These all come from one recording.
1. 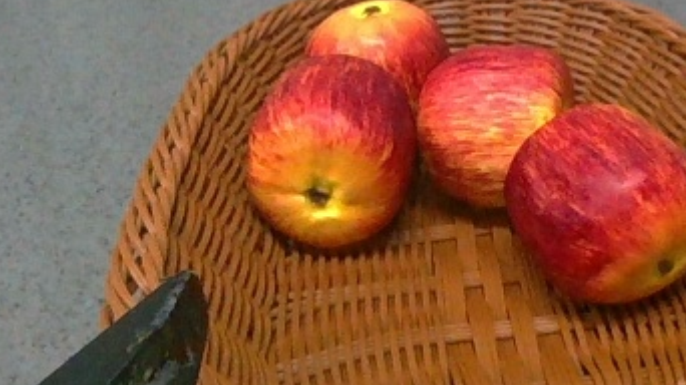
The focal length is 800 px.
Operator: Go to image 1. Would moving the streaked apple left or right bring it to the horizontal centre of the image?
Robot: left
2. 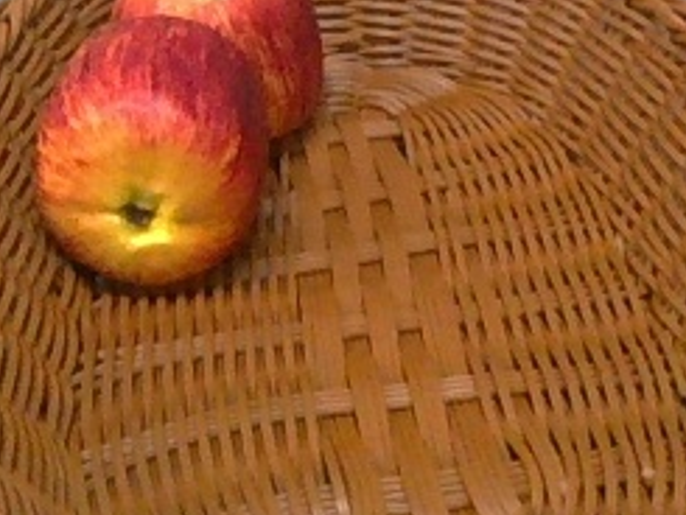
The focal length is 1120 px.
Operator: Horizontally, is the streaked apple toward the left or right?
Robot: left
